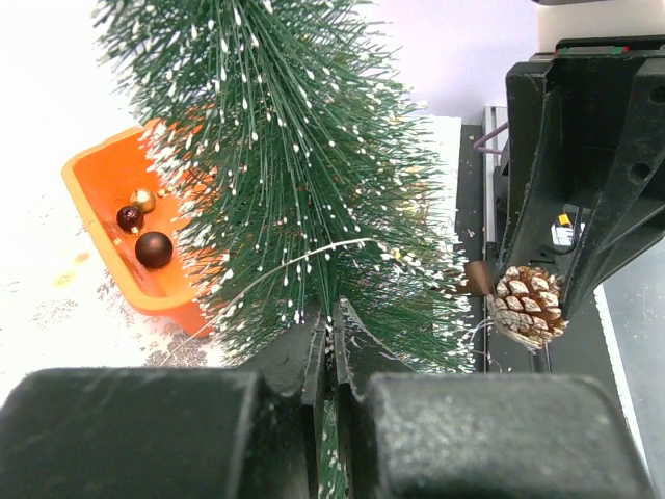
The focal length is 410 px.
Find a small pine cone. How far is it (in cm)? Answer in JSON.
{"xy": [525, 309], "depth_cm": 20.7}
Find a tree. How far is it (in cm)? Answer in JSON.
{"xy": [283, 108], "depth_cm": 11.6}
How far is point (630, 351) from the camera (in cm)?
41.4
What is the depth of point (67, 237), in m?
0.627
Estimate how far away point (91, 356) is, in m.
0.468
